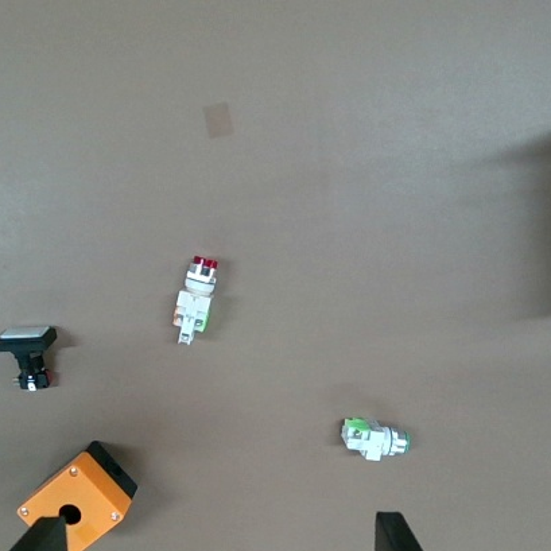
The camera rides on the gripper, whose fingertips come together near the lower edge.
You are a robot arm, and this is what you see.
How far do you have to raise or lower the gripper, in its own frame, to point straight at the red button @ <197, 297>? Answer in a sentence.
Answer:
Offset is 6.3 cm up.
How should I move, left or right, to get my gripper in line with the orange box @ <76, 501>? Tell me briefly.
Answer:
Should be left.
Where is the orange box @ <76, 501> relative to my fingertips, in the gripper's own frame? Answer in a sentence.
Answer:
Move the gripper 16.0 cm left, 12.7 cm down and 31.2 cm forward.
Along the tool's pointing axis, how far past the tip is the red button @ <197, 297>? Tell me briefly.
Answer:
33.8 cm more.
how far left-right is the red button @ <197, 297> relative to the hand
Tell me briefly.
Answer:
Something like 4.7 cm left.
